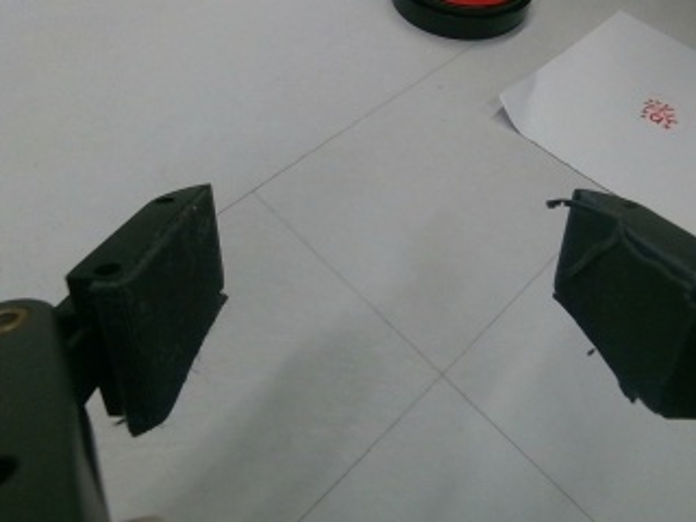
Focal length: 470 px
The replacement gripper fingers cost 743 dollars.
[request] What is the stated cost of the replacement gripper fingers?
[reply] 743 dollars
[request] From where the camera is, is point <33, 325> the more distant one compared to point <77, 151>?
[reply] No.
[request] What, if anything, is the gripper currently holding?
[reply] Nothing
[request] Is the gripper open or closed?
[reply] The gripper is open.
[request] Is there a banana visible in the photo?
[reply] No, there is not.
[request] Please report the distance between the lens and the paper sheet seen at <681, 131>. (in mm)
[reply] Around 192 mm.
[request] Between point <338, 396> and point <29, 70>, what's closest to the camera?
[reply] Point <338, 396>.
